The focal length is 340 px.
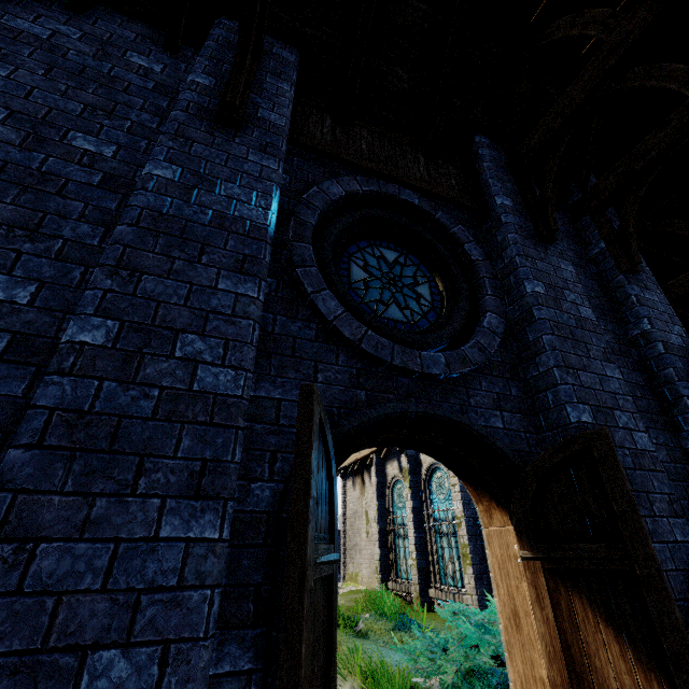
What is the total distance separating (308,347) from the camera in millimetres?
2863

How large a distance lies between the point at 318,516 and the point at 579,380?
290 cm

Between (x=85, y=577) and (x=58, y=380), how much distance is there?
0.93 meters

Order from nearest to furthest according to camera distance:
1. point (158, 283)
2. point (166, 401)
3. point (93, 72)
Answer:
1. point (166, 401)
2. point (158, 283)
3. point (93, 72)

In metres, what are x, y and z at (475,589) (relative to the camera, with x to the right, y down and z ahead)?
(3.66, 6.85, 9.63)

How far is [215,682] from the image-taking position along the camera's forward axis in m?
1.73

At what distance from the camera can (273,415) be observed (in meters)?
2.48

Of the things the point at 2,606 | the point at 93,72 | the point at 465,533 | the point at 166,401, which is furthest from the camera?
the point at 465,533

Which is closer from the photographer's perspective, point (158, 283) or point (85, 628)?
point (85, 628)

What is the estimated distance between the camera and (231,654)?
5.90 feet

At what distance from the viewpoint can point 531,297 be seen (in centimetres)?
381

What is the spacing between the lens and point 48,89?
302cm

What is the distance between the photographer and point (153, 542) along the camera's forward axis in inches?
62.7

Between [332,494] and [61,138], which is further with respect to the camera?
[61,138]

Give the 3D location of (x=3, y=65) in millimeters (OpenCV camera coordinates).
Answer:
(-2936, -2407, 2969)

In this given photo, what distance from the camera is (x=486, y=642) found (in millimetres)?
4387

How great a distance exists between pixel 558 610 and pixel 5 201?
481 cm

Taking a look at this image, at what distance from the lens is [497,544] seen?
2.96 metres

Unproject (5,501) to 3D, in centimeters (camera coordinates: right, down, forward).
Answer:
(-145, 67, 148)

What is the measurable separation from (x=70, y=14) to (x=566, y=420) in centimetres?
645

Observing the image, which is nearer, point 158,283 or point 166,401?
point 166,401

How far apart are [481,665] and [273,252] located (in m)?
5.25

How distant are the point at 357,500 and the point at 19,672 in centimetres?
1899
